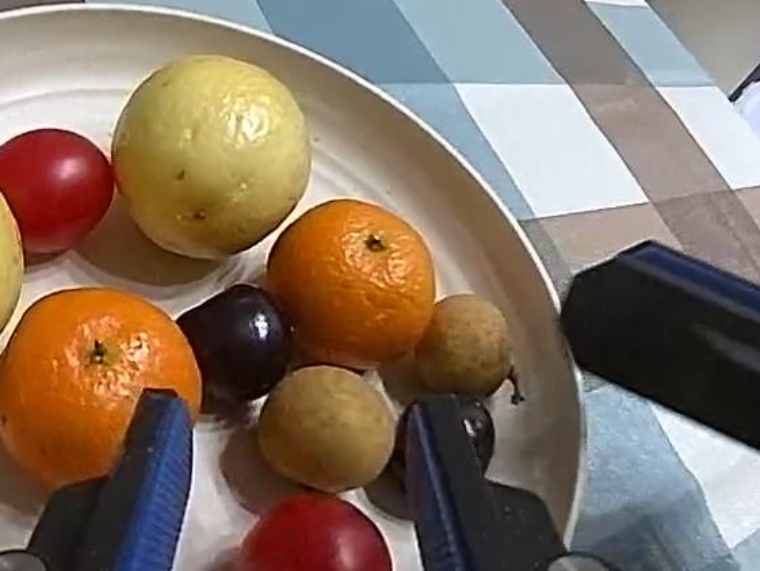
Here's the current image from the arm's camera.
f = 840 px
### With the gripper fingers opening to 1cm, is the small brown fruit seen at (463, 357) narrow enough to fit between them? (Y/N)
N.

### The red tomato seen at (313, 566) is the target. Which way does the small brown fruit seen at (463, 357) have to move in the image to reach it, right or left?
Left.

### Tell me whether the red tomato seen at (313, 566) needs to go down or up in the image to reach the small brown fruit seen at (463, 357).
Up.

